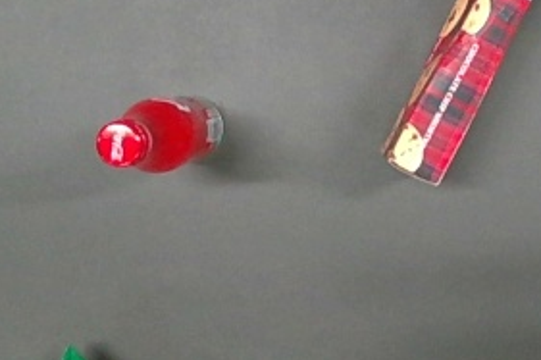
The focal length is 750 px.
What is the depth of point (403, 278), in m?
0.606
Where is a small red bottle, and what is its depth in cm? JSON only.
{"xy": [158, 133], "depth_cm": 46.1}
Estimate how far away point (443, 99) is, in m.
0.510
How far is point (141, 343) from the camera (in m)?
0.619
